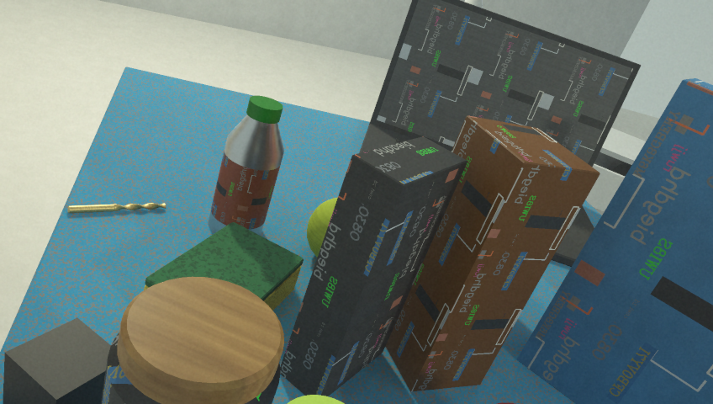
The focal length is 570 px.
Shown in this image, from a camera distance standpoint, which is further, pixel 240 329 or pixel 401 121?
pixel 401 121

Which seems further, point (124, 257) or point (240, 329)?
point (124, 257)

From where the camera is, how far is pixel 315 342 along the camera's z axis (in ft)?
1.26

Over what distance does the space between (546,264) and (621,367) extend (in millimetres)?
123

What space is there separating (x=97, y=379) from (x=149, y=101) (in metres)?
0.51

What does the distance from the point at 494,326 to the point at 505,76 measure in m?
0.55

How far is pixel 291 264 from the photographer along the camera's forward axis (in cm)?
47.4

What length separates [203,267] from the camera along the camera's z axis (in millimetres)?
435

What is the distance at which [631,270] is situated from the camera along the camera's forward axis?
1.442 feet

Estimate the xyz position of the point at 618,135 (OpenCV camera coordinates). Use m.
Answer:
(0.798, -0.204, 1.736)

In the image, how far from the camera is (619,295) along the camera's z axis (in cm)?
44.8

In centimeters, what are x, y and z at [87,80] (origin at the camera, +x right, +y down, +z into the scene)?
(-111.3, -50.2, 235.2)

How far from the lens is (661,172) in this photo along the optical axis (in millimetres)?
414

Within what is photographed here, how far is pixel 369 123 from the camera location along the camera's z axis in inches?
36.02

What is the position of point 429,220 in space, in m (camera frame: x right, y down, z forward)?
(0.049, 0.013, 0.387)

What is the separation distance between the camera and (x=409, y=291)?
448mm

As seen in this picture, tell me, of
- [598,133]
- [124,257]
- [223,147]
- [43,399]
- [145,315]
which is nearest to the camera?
[145,315]

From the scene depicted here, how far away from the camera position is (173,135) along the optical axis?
690mm

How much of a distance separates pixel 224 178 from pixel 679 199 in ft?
1.21

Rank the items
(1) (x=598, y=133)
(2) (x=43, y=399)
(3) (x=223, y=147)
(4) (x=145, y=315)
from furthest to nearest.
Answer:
(1) (x=598, y=133)
(3) (x=223, y=147)
(2) (x=43, y=399)
(4) (x=145, y=315)

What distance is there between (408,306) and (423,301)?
0.02m

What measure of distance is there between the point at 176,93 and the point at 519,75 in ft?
1.68

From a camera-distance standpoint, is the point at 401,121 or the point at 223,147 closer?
the point at 223,147
